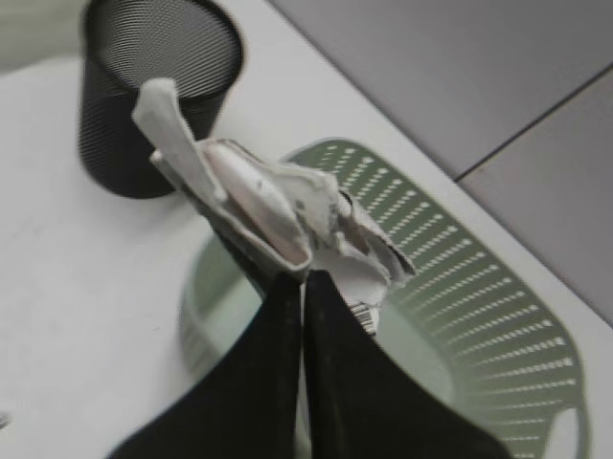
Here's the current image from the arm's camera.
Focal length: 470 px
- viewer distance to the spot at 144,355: 26 cm
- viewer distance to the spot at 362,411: 6 cm
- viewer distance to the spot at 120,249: 27 cm
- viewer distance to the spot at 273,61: 39 cm
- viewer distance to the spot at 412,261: 31 cm
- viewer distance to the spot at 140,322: 26 cm
